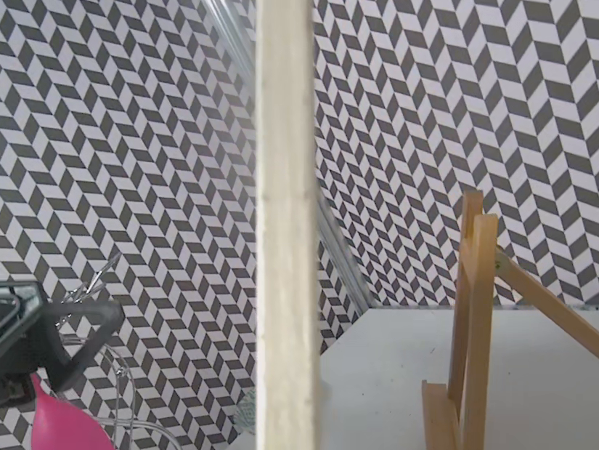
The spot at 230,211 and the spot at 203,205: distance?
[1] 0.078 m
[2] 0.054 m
[2]
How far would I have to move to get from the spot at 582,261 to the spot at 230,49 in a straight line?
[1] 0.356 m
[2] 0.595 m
[2]
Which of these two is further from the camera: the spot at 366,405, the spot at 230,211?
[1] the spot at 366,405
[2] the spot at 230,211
[2]
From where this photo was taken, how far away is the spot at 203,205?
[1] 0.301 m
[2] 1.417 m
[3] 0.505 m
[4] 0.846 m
[4]
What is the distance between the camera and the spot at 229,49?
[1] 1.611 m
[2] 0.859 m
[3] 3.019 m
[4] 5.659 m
[2]
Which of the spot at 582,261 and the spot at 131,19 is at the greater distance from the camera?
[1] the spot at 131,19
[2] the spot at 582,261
[1]
